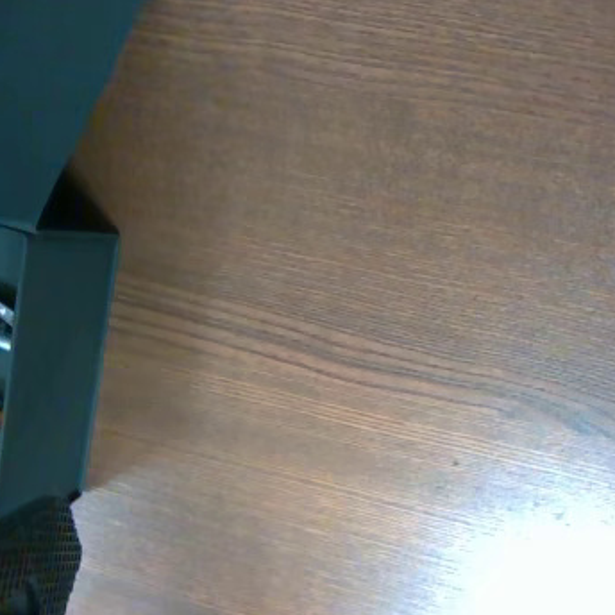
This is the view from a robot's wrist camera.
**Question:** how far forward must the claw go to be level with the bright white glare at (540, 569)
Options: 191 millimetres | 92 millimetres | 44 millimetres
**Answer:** 191 millimetres

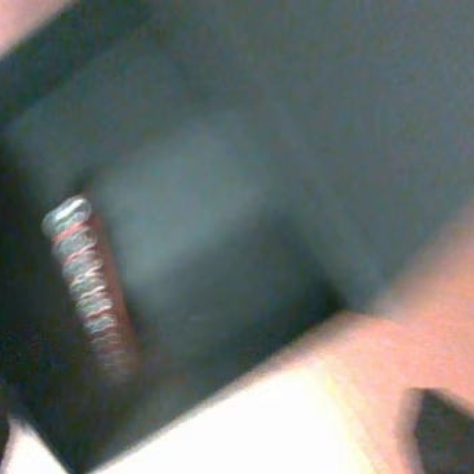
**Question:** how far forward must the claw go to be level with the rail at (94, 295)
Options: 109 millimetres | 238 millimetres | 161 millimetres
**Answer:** 161 millimetres

